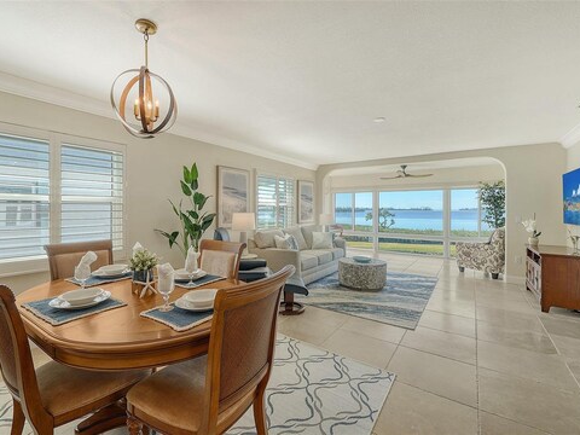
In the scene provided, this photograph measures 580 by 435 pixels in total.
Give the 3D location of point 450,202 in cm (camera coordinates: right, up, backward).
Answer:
(420, 41, -779)

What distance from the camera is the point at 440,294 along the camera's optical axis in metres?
4.56

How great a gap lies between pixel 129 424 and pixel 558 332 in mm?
4112

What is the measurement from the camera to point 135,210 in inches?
130

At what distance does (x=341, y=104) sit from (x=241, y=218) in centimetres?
215

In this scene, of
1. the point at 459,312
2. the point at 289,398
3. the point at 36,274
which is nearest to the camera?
the point at 289,398

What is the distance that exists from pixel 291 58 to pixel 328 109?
1.24m

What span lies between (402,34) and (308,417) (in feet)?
8.55

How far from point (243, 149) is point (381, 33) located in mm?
3429

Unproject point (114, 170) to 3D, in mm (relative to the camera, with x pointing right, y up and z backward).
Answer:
(-2099, 552, -3082)

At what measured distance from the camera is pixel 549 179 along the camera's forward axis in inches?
199

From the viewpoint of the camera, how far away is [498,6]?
171 cm

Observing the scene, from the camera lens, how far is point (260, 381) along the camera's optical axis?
138cm

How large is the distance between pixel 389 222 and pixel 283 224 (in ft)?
12.6

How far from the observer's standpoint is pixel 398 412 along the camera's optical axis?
6.24 ft

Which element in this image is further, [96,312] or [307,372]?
[307,372]

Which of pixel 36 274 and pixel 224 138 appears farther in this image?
pixel 224 138

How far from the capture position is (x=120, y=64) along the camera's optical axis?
2.17 m

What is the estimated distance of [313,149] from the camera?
5.49m

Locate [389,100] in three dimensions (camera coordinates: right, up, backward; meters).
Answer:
(1.05, 1.26, -3.10)

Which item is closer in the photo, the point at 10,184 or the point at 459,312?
the point at 10,184

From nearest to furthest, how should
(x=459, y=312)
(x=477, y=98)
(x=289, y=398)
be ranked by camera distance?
(x=289, y=398) < (x=477, y=98) < (x=459, y=312)

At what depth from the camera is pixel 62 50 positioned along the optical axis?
1918mm
